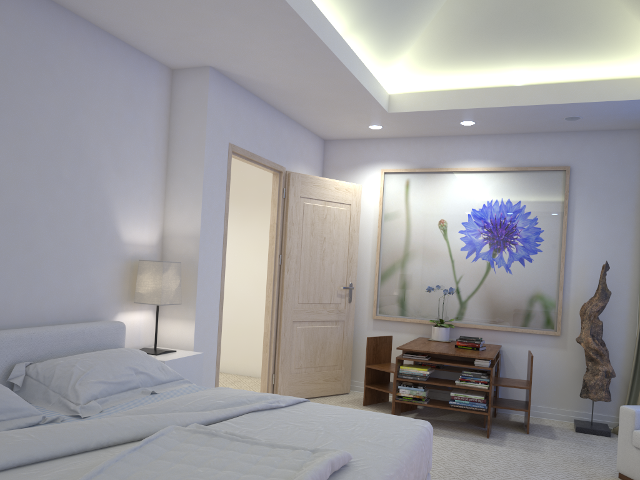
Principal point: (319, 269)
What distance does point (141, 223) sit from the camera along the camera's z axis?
360 cm

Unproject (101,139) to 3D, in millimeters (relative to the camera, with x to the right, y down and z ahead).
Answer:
(-1278, -761, 3237)

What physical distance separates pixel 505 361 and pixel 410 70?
104 inches

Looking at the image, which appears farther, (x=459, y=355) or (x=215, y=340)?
(x=459, y=355)

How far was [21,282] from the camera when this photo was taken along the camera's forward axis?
279 cm

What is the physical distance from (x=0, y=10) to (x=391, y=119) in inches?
118

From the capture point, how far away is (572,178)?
15.7ft

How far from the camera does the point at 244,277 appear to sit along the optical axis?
19.5 ft

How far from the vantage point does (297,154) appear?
5.06 meters

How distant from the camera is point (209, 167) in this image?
3756mm

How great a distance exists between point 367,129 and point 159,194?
2.18 metres

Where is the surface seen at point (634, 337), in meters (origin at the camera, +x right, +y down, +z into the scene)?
(2.61, 0.56, 4.58)

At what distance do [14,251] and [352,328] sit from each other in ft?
10.6

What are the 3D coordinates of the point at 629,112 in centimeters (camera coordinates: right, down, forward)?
(232, -118, 416)

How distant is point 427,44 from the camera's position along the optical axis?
4.19 meters

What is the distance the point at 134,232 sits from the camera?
3.54m

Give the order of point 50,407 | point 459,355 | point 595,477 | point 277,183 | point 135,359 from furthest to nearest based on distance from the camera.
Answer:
1. point 277,183
2. point 459,355
3. point 595,477
4. point 135,359
5. point 50,407

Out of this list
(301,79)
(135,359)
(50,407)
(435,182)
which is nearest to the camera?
(50,407)

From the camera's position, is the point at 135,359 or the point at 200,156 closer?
the point at 135,359

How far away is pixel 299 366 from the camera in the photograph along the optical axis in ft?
16.2

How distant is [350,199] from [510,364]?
2098 millimetres

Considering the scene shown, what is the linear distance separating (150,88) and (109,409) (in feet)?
7.00

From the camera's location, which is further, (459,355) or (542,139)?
(542,139)
